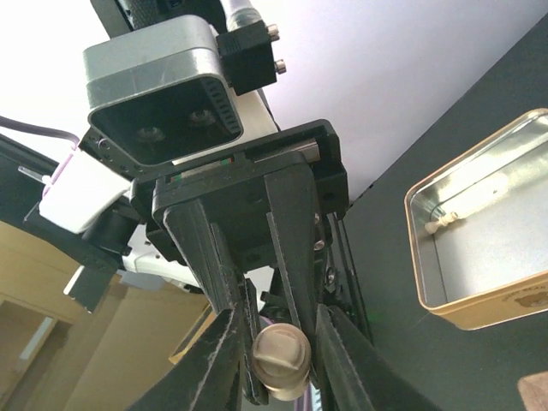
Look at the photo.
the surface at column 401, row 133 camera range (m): 0.668
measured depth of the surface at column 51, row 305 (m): 1.899
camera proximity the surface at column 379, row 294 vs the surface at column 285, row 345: surface at column 285, row 345
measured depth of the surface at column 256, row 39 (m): 0.104
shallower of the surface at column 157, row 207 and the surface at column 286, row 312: surface at column 157, row 207
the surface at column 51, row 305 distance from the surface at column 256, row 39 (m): 2.272
